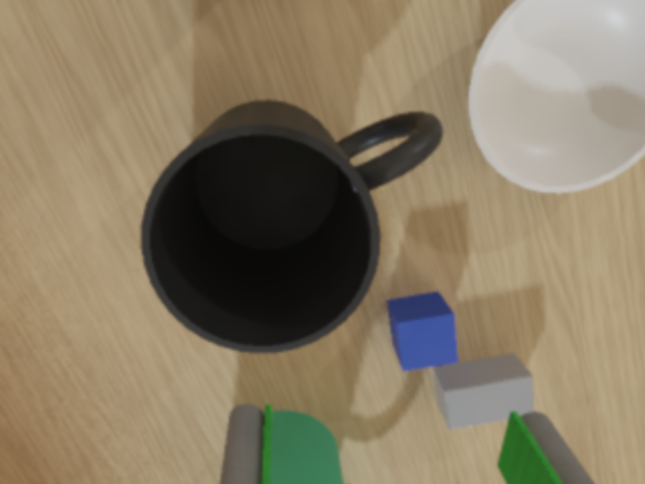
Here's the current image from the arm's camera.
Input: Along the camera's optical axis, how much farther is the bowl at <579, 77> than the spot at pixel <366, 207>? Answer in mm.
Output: 99 millimeters
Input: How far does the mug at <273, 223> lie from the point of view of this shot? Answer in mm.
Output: 282 millimeters
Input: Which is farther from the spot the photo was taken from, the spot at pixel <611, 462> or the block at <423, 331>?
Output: The spot at pixel <611, 462>
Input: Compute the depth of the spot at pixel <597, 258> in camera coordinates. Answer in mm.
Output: 307 millimeters
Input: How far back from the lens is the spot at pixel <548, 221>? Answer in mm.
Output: 299 millimeters
